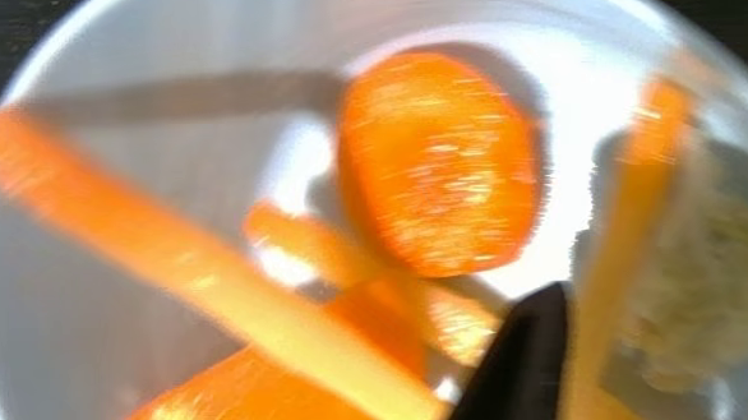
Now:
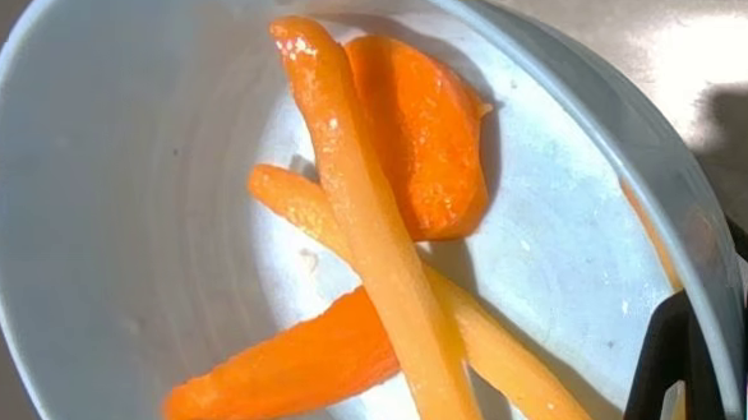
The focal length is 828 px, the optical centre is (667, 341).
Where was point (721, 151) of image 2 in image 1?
hidden
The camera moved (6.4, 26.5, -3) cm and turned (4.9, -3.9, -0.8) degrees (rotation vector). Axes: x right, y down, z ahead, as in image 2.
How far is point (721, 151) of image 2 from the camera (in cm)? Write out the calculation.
Same point in image 1: hidden, so can't triangulate
Estimated depth ≈ 106.6 cm
